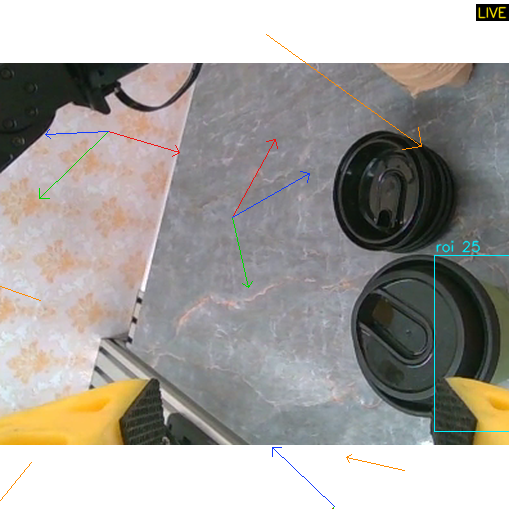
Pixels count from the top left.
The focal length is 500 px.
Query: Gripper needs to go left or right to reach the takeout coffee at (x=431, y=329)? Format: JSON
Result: {"result": "right"}
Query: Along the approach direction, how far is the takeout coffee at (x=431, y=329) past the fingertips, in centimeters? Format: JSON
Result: {"result_cm": 14.4}
